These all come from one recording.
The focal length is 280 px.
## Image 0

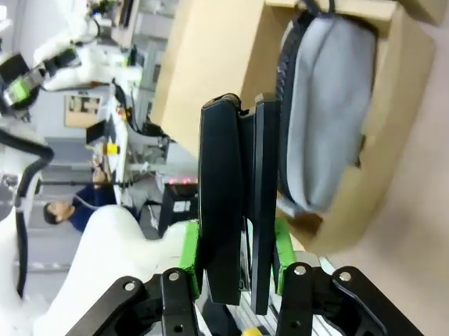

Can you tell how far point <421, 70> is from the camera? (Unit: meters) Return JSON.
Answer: {"answer_m": 0.205}
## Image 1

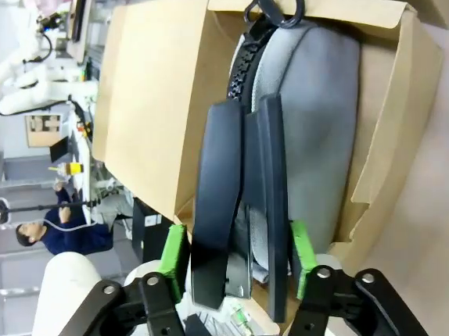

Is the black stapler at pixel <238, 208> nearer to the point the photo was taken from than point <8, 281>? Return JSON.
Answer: {"answer": true}
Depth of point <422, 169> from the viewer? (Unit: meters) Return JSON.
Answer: {"answer_m": 0.177}
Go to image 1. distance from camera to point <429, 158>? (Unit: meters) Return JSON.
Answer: {"answer_m": 0.171}
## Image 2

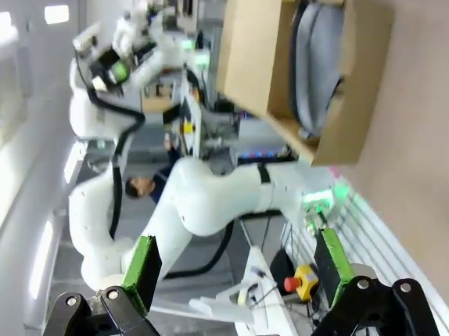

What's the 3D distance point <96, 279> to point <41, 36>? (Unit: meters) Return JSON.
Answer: {"answer_m": 3.499}
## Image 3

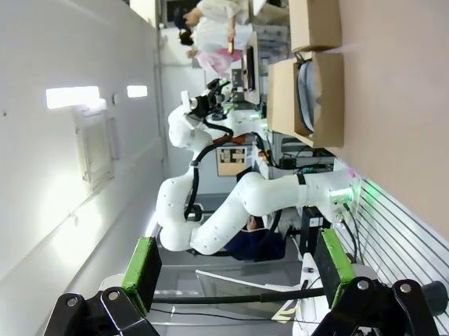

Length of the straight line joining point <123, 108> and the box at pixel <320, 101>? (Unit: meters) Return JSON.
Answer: {"answer_m": 3.697}
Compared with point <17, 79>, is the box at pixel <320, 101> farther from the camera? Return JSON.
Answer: {"answer": false}
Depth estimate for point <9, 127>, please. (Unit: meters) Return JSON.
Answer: {"answer_m": 1.601}
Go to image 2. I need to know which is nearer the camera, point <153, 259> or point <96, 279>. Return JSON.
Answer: {"answer": "point <153, 259>"}
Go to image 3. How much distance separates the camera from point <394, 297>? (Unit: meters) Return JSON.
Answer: {"answer_m": 0.085}
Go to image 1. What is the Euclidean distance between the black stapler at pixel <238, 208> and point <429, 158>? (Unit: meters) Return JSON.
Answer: {"answer_m": 0.152}
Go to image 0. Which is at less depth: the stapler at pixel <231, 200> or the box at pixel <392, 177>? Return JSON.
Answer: {"answer": "stapler"}
